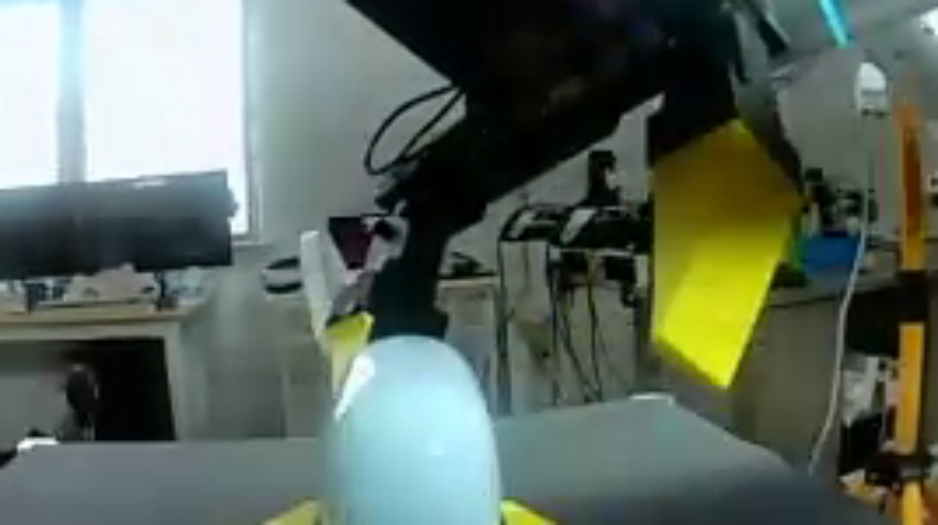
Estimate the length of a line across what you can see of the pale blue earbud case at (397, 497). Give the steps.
True size ≈ 2.7 cm
Endpoints: (323, 497), (502, 497)
Size in pixels = 502 − 323 = 179 px
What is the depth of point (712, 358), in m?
0.107
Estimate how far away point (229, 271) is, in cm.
262.6
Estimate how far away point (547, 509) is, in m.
0.493
